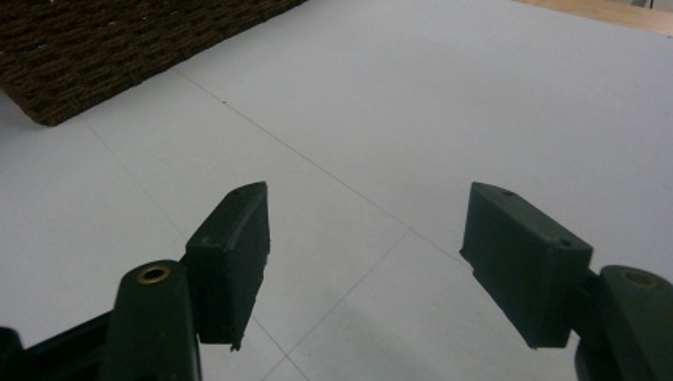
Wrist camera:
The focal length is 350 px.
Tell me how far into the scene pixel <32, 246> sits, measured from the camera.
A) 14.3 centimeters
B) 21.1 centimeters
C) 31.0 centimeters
B)

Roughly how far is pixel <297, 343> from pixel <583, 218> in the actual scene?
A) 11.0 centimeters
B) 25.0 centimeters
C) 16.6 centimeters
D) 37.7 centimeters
C)

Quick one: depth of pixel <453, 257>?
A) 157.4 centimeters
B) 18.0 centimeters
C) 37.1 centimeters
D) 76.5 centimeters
B)

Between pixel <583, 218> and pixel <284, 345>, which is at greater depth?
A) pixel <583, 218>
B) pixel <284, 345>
A)

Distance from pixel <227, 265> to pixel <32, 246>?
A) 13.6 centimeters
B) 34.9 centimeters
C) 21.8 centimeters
C)

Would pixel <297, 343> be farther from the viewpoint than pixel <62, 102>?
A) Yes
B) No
B)

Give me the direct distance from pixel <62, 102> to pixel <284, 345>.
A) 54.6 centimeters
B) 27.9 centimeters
B)

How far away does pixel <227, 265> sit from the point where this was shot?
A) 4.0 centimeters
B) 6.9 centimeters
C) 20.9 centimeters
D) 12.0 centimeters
B)

